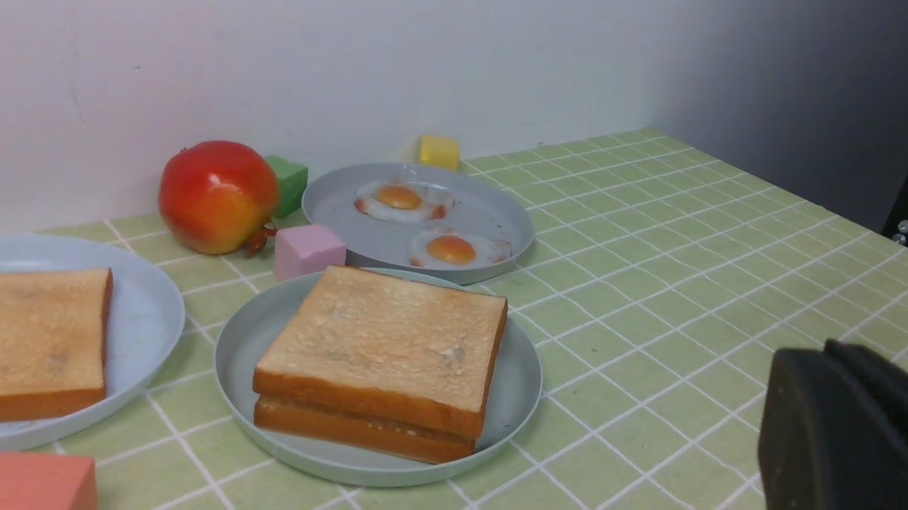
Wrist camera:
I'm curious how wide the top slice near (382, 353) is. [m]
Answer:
0.113 m wide.
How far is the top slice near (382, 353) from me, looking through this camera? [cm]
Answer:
Estimated at 40.8 cm.
